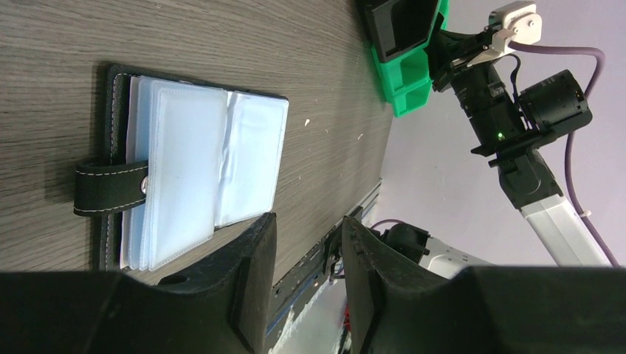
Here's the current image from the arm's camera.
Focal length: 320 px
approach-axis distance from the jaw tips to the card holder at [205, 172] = 42 millimeters
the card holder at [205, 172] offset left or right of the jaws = 61 millimeters to the left
